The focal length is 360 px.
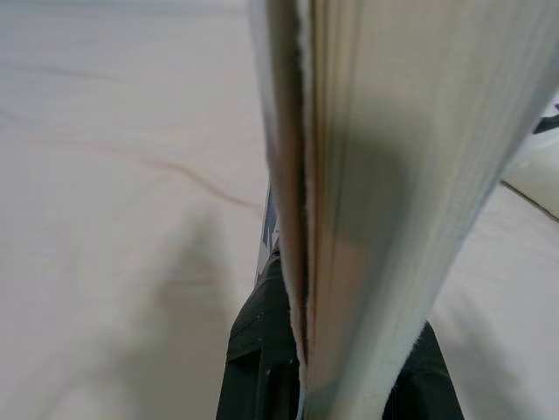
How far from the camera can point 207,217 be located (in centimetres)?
45.1

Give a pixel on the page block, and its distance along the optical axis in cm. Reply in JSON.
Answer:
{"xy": [384, 174], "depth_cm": 4.6}

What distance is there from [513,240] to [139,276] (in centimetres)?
47.5

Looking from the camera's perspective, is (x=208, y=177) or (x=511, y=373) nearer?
(x=511, y=373)

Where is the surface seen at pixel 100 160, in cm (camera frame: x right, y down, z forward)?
(-25.0, -6.8, 48.7)

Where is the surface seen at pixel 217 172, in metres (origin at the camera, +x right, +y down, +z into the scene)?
(-0.091, -0.052, 0.495)

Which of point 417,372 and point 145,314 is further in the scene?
point 145,314

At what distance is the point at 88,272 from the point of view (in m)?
0.393

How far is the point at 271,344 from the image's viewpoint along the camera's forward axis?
0.062 meters

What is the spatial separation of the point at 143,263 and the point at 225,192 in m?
0.137

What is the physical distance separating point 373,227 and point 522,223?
21.49 inches

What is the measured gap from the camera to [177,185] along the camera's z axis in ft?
1.559

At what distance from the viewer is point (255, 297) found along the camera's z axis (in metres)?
0.078

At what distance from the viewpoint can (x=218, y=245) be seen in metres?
0.430

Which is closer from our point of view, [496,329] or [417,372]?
[417,372]

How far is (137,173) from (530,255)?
53.0cm

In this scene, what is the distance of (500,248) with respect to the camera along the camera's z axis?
465 mm

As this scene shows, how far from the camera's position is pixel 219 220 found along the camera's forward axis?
451mm
